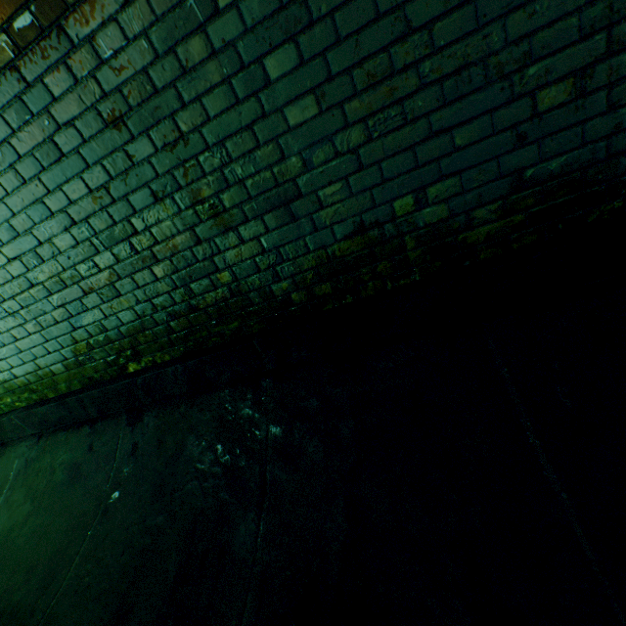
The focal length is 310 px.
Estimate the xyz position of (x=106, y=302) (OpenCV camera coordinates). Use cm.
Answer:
(-136, -7, 206)

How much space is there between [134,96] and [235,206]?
0.62 metres

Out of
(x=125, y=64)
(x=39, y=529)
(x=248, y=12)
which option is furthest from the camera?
(x=39, y=529)

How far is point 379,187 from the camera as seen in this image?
1.48 m

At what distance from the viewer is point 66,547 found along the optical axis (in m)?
1.93

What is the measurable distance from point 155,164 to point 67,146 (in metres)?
0.45

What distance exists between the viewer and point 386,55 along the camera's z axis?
1.22m

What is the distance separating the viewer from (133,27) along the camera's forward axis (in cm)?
126

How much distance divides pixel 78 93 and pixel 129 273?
35.5 inches

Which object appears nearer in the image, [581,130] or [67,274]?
[581,130]

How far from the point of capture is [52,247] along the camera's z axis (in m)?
1.88

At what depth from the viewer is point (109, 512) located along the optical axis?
78.2 inches

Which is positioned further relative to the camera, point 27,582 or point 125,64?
point 27,582

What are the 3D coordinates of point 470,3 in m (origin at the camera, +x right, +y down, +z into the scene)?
(0.56, -1.10, 1.12)

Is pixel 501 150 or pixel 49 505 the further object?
pixel 49 505

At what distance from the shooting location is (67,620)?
1.57m

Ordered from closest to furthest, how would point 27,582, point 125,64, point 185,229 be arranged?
point 125,64 → point 185,229 → point 27,582

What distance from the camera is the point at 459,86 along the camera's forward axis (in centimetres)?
124

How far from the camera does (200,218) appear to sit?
1670mm

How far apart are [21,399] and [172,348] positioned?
1763 mm

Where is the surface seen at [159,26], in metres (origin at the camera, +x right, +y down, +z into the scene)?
(-0.61, -1.15, 1.25)

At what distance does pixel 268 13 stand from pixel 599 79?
4.19 feet

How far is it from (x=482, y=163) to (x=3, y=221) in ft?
8.50
